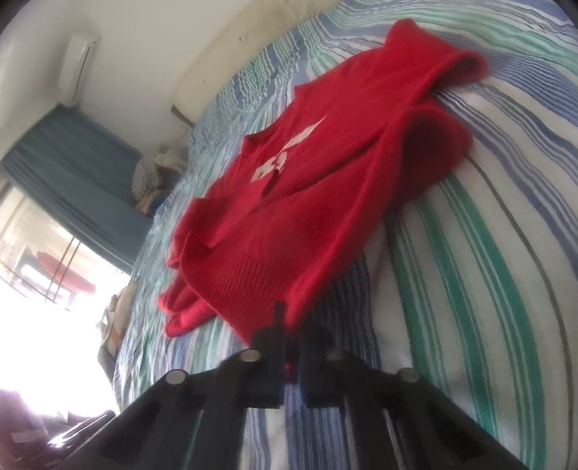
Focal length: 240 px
Report the depth value at the point at (89, 208).
147.9 cm, roughly.

Report the depth value at the point at (163, 120).
181.8 cm, roughly.

Report the depth value at the point at (352, 233).
9.2 cm, roughly.

Report the depth value at the point at (350, 254).
9.5 cm, roughly.

